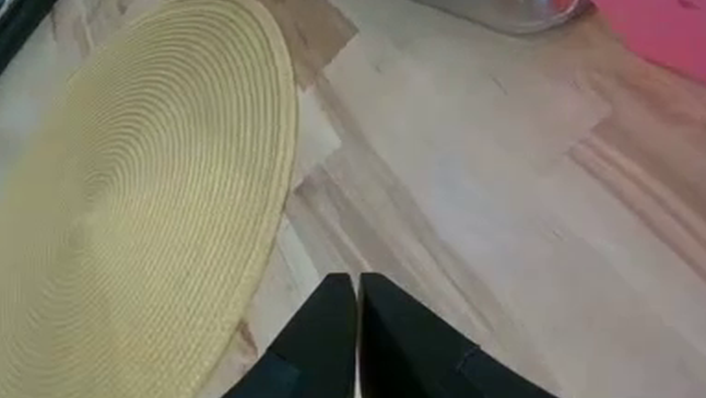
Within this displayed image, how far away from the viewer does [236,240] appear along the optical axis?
11.93 inches

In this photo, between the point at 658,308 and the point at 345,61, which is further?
the point at 345,61

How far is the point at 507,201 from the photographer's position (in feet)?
0.742

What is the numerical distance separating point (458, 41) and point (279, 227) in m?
0.120

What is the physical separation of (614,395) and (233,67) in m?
0.280

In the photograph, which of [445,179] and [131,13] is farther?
[131,13]

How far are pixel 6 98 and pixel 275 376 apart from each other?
0.686 metres

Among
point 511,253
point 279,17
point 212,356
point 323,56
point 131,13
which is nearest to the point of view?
point 511,253

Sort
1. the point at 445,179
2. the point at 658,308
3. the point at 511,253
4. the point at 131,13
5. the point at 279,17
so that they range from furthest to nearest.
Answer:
the point at 131,13
the point at 279,17
the point at 445,179
the point at 511,253
the point at 658,308

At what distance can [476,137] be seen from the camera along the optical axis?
24.5 centimetres

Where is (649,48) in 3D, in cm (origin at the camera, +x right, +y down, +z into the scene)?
(9.7, -4.9, 20.4)

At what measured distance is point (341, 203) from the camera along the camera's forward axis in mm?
273

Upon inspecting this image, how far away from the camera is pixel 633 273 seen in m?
0.192

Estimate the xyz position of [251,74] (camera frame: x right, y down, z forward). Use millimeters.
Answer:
(-62, -75, 356)

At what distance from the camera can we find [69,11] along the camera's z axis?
612 mm

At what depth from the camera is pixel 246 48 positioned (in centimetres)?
37.2

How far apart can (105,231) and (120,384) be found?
11.2cm

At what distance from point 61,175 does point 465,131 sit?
345 mm

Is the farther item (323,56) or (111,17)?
(111,17)

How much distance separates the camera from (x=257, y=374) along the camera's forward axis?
0.066 metres

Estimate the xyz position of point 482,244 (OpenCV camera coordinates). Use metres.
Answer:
(0.047, 0.017, 0.225)

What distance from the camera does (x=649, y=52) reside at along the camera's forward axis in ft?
0.676
